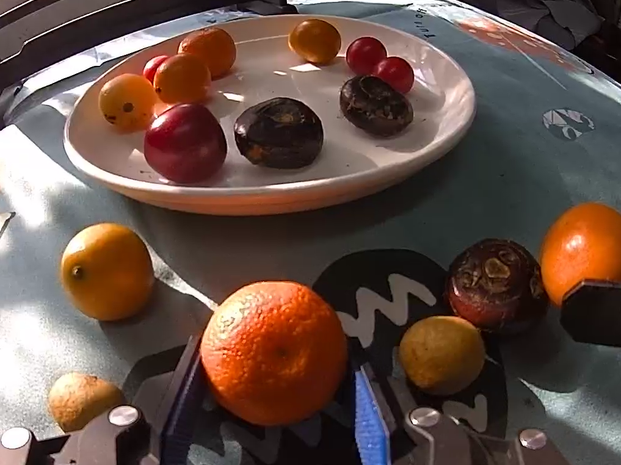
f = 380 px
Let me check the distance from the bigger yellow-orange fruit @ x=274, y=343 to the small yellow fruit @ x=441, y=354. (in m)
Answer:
0.052 meters
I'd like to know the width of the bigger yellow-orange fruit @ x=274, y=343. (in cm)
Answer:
4.1 centimeters
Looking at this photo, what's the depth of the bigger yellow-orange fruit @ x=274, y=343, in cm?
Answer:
10.0 centimeters
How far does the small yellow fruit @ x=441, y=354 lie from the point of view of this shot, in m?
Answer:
0.105 meters
